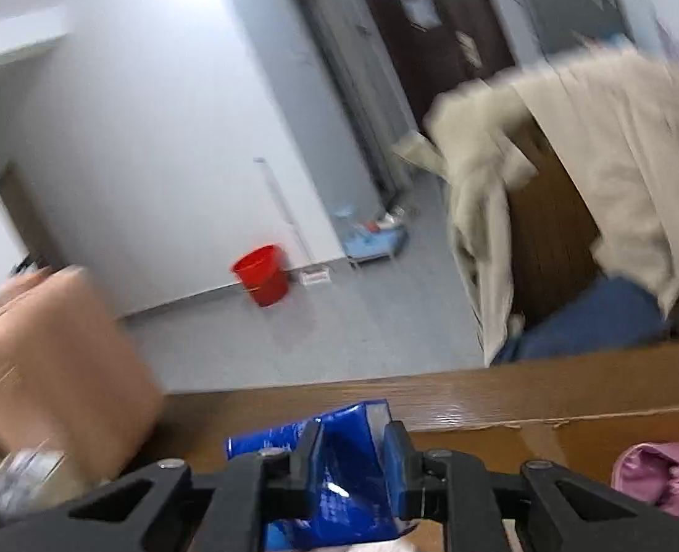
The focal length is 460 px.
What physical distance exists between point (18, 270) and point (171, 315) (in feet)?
5.259

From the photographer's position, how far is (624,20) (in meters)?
1.896

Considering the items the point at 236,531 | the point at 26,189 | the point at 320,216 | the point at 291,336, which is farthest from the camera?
the point at 26,189

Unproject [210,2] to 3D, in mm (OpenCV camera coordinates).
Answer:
(-748, -1603, 2254)

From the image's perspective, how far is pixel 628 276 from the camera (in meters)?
0.683

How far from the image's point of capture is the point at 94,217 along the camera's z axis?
3471mm

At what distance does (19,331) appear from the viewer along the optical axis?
38.6 cm

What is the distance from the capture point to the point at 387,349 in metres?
1.927

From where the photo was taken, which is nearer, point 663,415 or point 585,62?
point 663,415

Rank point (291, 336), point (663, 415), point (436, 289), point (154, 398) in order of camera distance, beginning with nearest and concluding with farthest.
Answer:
1. point (663, 415)
2. point (154, 398)
3. point (436, 289)
4. point (291, 336)

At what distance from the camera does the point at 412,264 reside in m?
2.568

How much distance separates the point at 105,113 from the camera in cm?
289.4

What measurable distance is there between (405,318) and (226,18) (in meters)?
1.938

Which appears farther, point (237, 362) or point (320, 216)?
point (320, 216)

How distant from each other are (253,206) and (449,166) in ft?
7.155

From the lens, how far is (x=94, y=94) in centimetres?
284.3

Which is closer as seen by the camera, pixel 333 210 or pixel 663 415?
pixel 663 415

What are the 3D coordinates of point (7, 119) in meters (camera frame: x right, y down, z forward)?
(-3.070, -1.546, 3.268)

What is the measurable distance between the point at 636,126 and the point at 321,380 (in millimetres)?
1592

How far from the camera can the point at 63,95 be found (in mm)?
2944

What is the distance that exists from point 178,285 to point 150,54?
1.786 meters

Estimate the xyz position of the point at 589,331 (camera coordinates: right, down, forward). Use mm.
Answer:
(395, 81, 646)

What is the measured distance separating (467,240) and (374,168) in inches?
115.11
